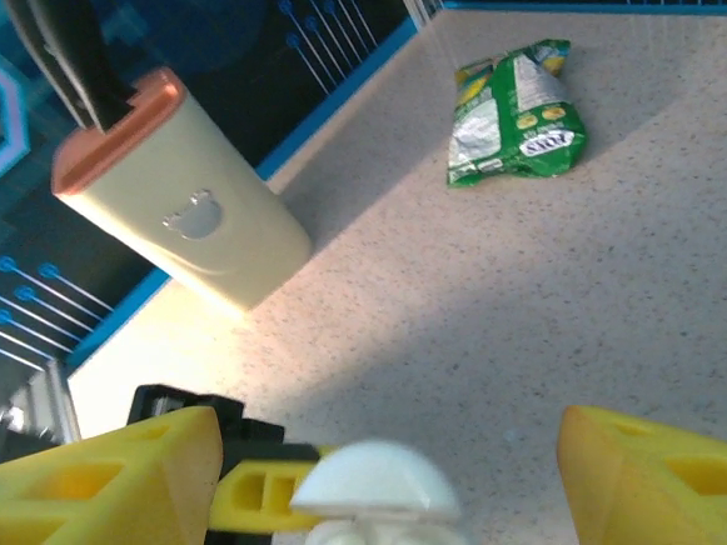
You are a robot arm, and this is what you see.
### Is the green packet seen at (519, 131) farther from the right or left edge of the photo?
Left.

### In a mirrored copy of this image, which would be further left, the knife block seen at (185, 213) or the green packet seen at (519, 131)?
The green packet.

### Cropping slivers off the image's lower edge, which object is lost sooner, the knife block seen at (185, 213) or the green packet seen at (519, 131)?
The knife block.

